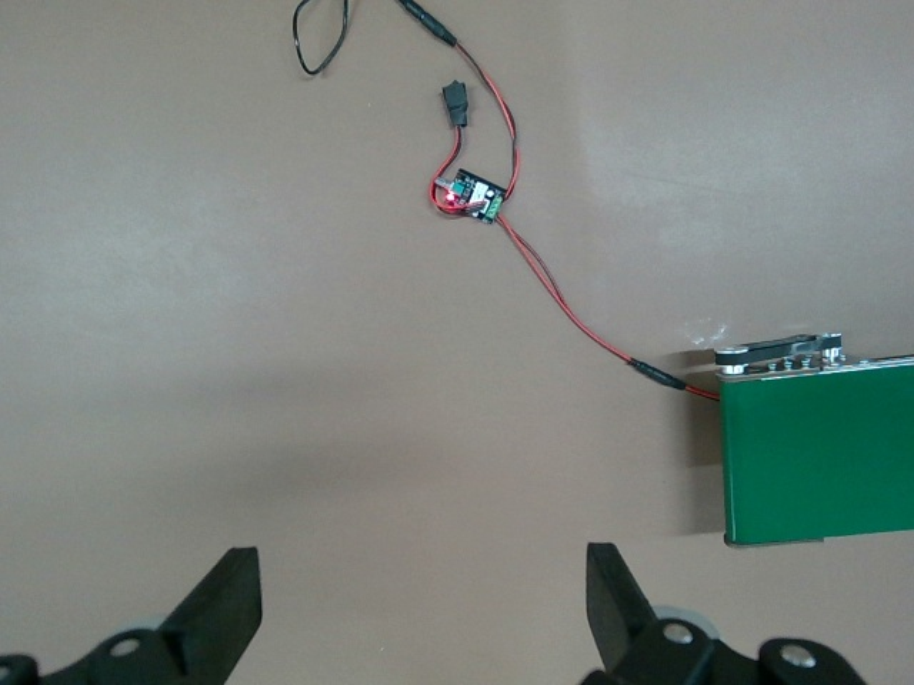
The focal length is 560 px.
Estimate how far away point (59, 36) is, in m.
0.514
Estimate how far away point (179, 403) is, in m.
0.559
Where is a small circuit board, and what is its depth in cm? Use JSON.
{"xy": [471, 189], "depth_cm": 51.4}
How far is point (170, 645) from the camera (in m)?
0.111
